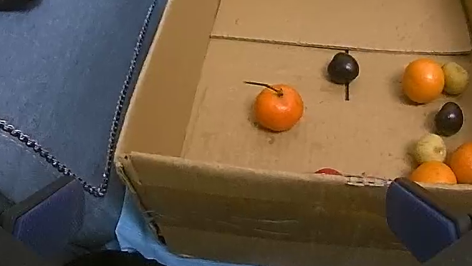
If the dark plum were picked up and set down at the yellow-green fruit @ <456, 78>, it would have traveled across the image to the right.
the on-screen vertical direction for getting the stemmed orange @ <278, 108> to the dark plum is up
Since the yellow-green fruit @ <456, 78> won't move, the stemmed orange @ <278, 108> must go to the right in the image to meet it.
